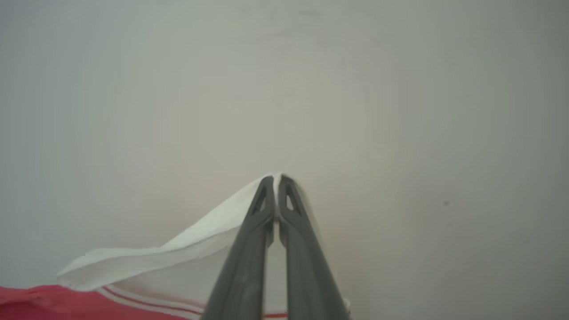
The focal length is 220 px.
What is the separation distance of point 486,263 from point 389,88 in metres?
0.327

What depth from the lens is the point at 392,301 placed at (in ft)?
1.226

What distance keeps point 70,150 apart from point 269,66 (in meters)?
0.367

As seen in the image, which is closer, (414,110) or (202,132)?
(414,110)

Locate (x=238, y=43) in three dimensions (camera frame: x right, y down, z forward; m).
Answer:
(-0.067, -0.188, 0.300)

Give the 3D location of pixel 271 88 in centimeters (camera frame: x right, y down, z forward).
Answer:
(-2.0, -12.9, 31.0)

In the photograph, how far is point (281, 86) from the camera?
12.11 inches

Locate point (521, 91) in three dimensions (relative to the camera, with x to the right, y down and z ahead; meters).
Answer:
(0.313, -0.114, 0.270)

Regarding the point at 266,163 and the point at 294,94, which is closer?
the point at 294,94

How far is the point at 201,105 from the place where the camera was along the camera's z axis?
0.326m

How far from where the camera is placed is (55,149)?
14.15 inches

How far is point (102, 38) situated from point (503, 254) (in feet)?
2.350

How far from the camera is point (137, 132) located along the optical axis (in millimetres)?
346

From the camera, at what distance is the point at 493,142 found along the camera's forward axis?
0.294m

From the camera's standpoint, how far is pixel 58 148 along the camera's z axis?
359 millimetres

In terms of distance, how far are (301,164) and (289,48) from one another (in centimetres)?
16.4

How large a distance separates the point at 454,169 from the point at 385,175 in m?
0.098

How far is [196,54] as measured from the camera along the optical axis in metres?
0.308

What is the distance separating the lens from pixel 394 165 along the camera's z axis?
32.1cm

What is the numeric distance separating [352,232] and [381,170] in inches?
4.43
